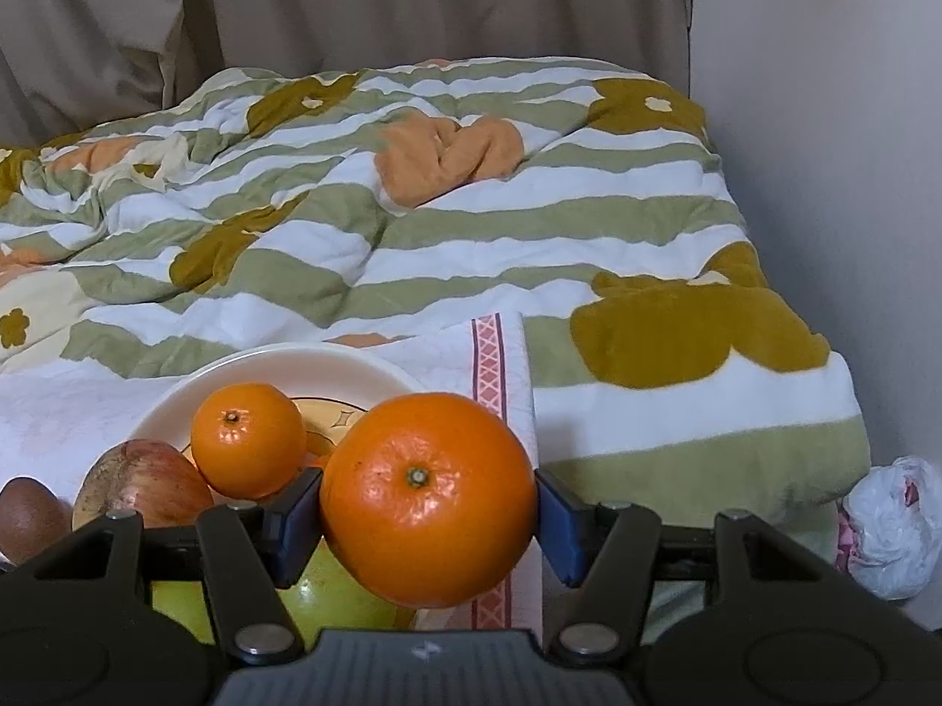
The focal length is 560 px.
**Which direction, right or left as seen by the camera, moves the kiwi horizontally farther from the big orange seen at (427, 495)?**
left

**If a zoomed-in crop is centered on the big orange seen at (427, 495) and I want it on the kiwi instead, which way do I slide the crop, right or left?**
left

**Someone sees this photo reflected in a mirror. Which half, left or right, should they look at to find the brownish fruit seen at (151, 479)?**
right

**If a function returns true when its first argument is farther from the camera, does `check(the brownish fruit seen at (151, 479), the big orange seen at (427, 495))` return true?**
yes

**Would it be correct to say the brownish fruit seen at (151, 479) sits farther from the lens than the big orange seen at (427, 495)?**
yes

